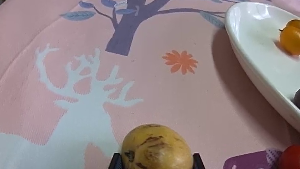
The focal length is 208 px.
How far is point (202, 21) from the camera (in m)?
0.25
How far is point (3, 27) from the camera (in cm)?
19.6
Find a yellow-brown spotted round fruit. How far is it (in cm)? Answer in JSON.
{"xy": [157, 164], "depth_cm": 9.5}
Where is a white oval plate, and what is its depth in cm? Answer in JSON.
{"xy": [250, 22], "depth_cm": 23.6}
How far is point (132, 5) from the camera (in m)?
0.26
